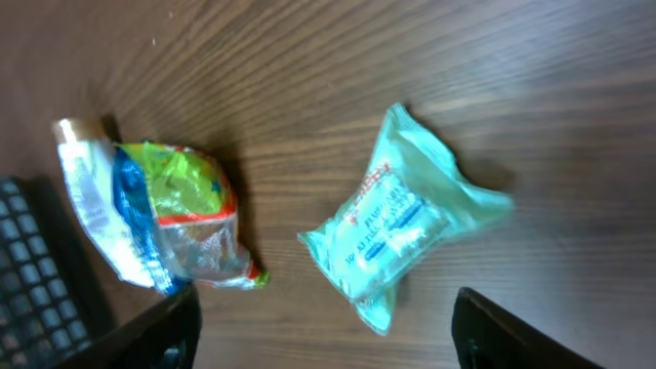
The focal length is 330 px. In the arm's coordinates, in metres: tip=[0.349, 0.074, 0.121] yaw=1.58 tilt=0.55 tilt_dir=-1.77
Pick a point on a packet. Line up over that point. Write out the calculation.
Packet: at (415, 206)
Going straight down, the gripper lands at: (420, 200)
Offset right in the image ~ -0.002 m
Offset up in the image ~ -0.003 m
Image right, in the arm's axes = (cos(yaw), sin(yaw)) = (cos(1.58), sin(1.58)) = (-0.009, 1.000)
Image up, in the arm's axes = (-sin(yaw), cos(yaw)) = (-1.000, -0.009)
Move = offset right * image right + offset up * image up = -0.002 * (-0.009, 1.000) + (-0.003) * (-1.000, -0.009) = (0.003, -0.002) m
New position = tip + move = (0.349, 0.074) + (0.003, -0.002) = (0.352, 0.072) m
Distance to move = sqrt(0.003**2 + (-0.002)**2) = 0.004 m
Lined up to begin with (within 0.02 m)? 0.004 < 0.02, so yes
